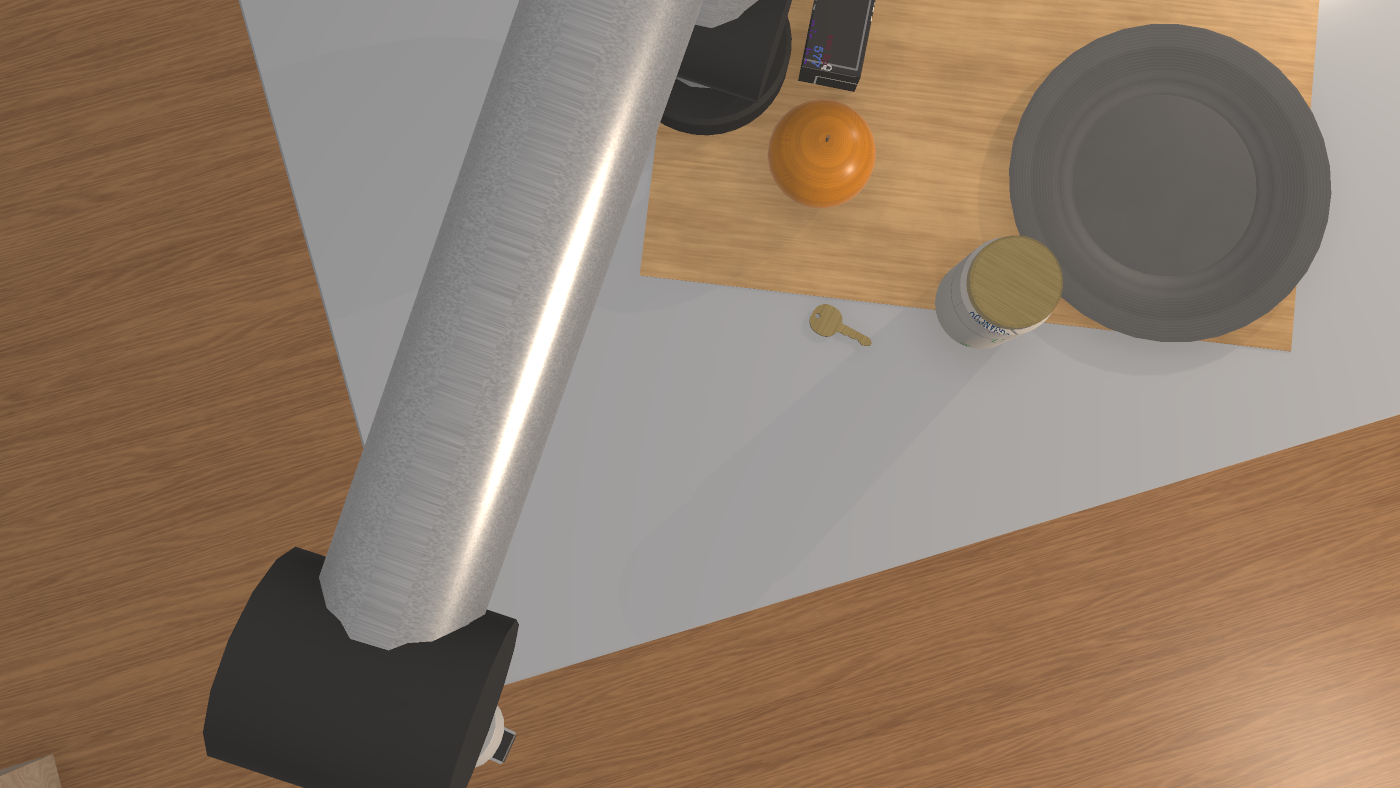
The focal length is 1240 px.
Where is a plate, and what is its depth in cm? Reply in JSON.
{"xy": [1171, 181], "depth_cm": 98.5}
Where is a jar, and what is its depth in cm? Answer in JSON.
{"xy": [999, 292], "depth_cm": 86.4}
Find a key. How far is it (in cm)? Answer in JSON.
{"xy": [834, 324], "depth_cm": 97.5}
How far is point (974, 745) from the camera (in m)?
1.713
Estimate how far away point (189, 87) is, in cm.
176.8
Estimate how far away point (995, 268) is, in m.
0.866
